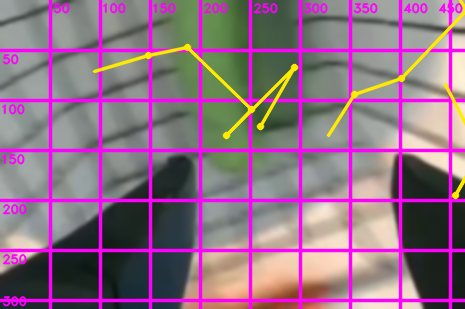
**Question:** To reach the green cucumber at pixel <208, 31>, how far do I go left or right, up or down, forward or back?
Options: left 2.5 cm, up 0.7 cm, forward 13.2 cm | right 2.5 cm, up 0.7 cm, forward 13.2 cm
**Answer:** left 2.5 cm, up 0.7 cm, forward 13.2 cm

